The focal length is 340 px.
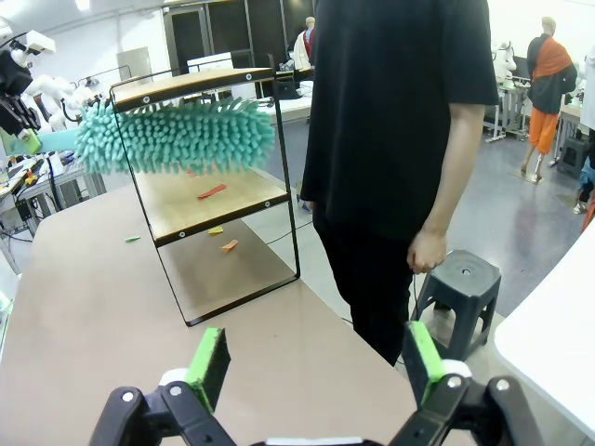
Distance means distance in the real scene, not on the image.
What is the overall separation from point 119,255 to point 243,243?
299 mm

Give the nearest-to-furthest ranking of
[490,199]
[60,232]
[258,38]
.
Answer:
[60,232]
[490,199]
[258,38]

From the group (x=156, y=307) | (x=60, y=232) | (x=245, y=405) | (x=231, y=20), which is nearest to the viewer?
(x=245, y=405)

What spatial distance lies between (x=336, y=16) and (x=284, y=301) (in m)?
0.522

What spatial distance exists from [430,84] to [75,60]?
6144 millimetres

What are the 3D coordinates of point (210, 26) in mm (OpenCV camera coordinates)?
(-1780, -4161, 5733)

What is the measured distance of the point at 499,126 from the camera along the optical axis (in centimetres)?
361.0

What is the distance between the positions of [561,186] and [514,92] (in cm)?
156.7

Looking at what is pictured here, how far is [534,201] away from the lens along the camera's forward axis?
7.302 feet

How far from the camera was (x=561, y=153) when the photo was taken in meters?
2.486

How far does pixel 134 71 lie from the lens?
4955 mm

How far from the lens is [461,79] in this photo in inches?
16.98

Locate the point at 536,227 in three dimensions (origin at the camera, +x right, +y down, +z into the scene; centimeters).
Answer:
(167.0, -3.5, 193.5)

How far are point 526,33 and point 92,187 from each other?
17.290 feet

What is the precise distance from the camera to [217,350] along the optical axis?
0.404 ft

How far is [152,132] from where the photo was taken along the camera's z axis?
0.410 metres

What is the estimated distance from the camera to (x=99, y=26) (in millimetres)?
4236

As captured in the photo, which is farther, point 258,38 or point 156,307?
point 258,38

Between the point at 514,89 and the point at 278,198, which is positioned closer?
the point at 278,198

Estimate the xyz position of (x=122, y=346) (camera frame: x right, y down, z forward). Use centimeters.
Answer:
(-28.1, 18.2, 46.3)

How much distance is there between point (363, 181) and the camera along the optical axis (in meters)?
0.608

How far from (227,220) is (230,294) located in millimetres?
157

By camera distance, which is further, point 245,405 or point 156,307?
point 156,307
